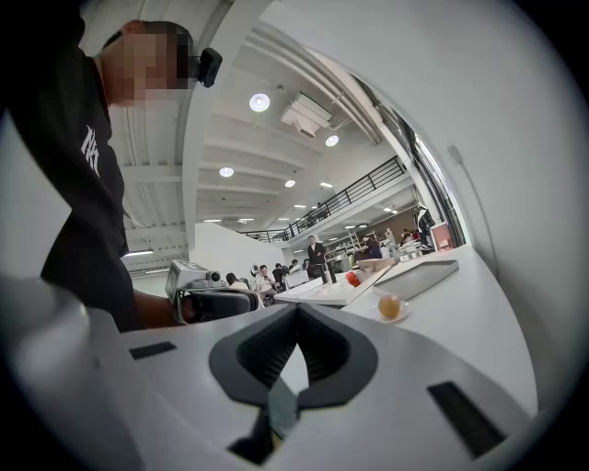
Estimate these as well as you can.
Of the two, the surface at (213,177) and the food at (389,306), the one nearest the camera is the food at (389,306).
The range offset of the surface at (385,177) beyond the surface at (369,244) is 84 cm.
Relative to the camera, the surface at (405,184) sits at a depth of 458 cm.
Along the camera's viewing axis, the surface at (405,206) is 645 cm out.
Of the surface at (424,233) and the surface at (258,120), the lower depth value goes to the surface at (424,233).
